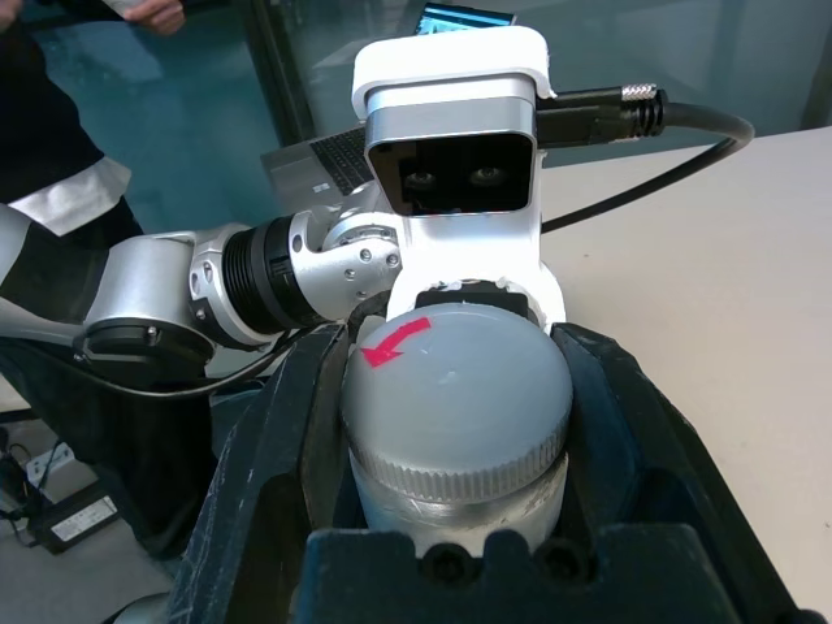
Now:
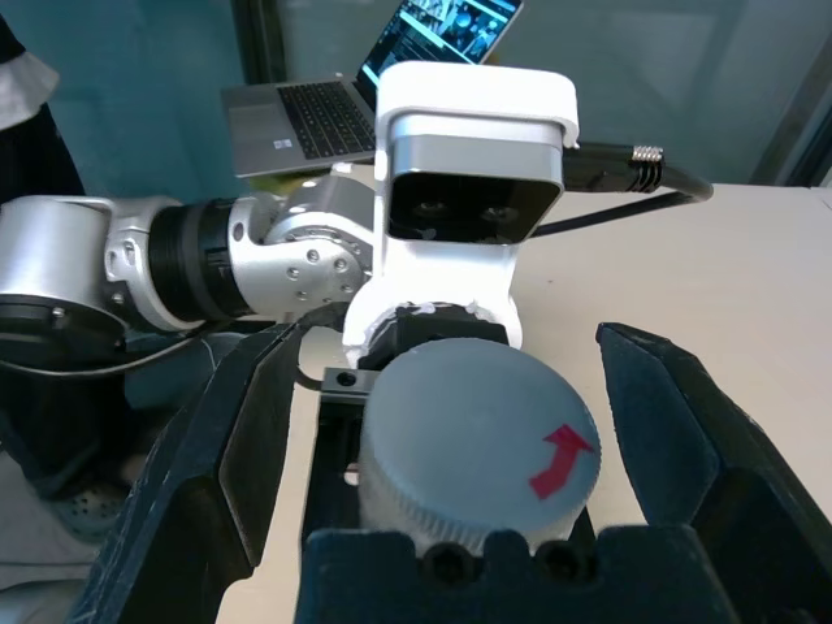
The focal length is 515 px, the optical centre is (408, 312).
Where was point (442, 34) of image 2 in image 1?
hidden
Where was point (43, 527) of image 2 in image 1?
[156, 586]
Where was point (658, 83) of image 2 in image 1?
[675, 68]
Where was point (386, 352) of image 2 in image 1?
hidden
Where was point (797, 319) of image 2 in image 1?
out of view
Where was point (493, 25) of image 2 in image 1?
hidden
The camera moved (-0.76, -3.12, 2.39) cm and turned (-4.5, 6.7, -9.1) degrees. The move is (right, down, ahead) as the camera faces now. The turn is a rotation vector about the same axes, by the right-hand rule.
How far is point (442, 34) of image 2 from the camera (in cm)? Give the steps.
In image 1: hidden, so can't triangulate
Depth by eye ≈ 62.5 cm
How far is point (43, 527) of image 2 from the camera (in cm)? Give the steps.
In image 1: (156, 586)
Lens distortion: small
Without the rotation = (156, 586) rotated by (4.5, -6.7, 9.1) degrees = (48, 505)
Parallax in y = 505 − 527 = -22 px
Pixels from centre = 505 − 312 = 193 px
Depth = (focal length × move down − pixels from centre × move ahead) / parallax = (515 × (-3.12) − 193 × 2.39) / (-22) = (-1606.8 − 461.27) / (-22) = -2068.07 / (-22) = 94.0 cm
